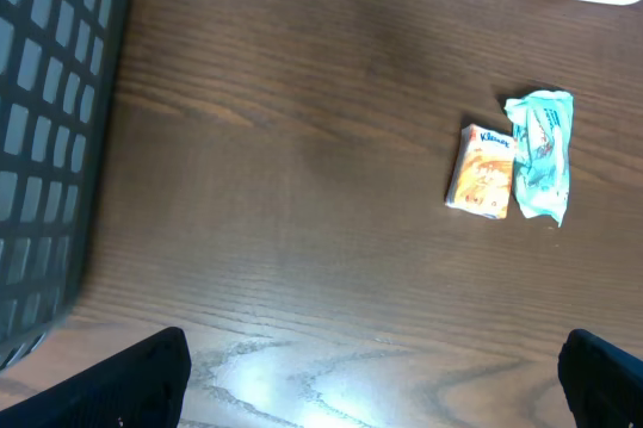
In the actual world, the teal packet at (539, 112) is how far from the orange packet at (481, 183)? 8.2 cm
